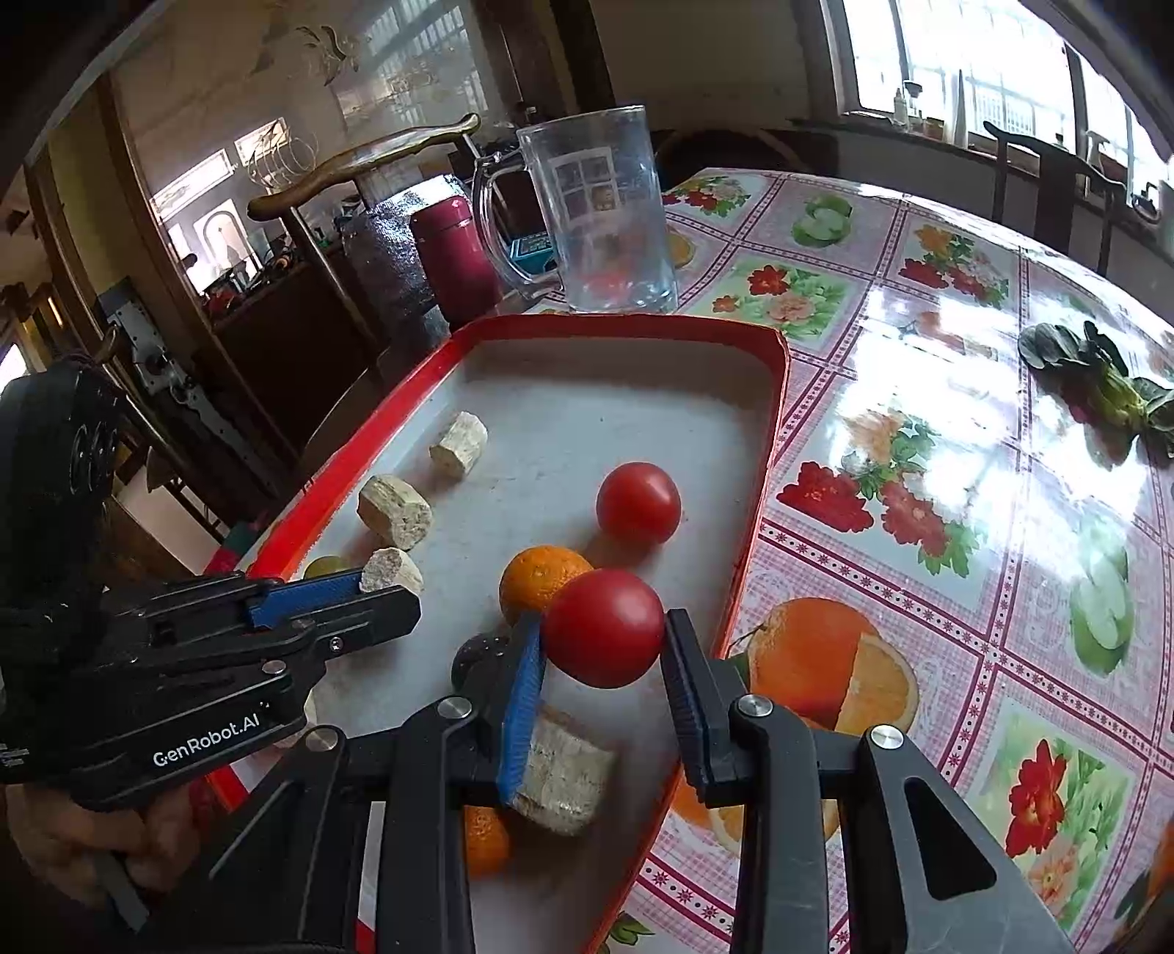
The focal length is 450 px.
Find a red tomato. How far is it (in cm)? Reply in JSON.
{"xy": [605, 621], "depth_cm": 10.5}
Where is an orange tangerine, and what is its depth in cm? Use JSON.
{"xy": [536, 574], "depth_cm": 14.3}
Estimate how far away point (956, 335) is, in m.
0.213
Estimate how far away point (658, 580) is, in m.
0.163
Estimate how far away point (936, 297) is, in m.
0.234
